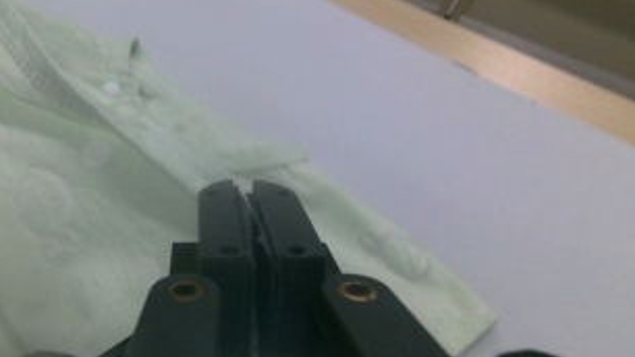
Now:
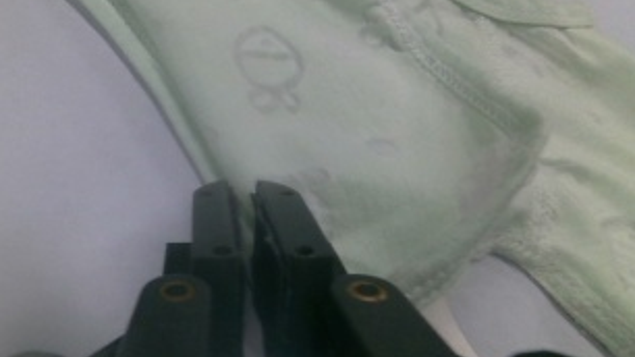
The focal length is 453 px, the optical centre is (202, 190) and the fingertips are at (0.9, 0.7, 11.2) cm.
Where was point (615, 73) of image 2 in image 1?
[321, 200]
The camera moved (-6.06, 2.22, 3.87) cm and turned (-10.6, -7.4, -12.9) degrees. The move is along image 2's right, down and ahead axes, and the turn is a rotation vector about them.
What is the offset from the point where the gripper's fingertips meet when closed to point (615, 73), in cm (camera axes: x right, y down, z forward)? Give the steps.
In image 1: (321, 200)
Lens distortion: small
With the camera's turn undone = (321, 200) rotated by (10.6, 7.4, 12.9) degrees = (391, 149)
Shift in x = 391 − 615 = -224 px
Pixels from centre = 391 − 202 = 189 px
Depth = (focal length × move right − pixels from centre × move ahead) / shift = (453 × (-6.06) − 189 × 3.87) / (-224) = (-2745.18 − 731.43) / (-224) = -3476.61 / (-224) = 15.5 cm
Right of the camera ≈ 14.3 cm
Down from the camera ≈ -4.0 cm
From the fingertips = (right, down, depth) − fingertips = (14.3, -4.0, 15.5) − (0.9, 0.7, 11.2) = (13.4, -4.7, 4.3) cm
Would the fingertips close on that exact spot? no
